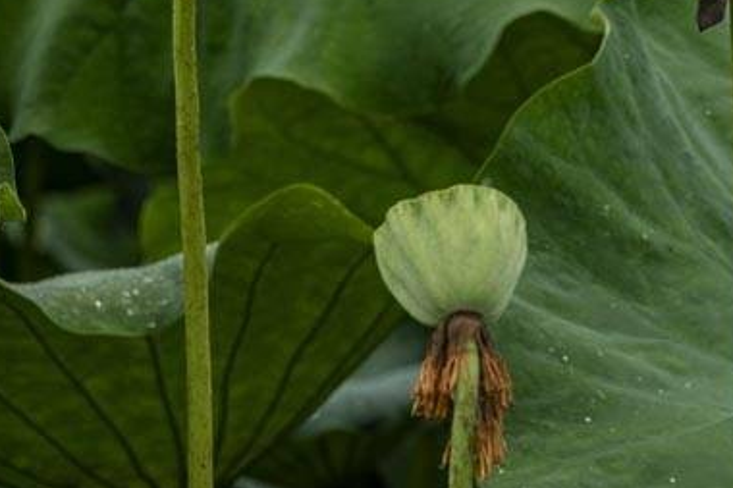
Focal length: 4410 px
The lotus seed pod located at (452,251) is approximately 5.6 cm in width.
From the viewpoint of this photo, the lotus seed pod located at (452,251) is 161.6 cm away.
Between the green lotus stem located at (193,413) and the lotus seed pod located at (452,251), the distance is 19.9 cm.
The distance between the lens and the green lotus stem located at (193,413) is 177.3 cm.
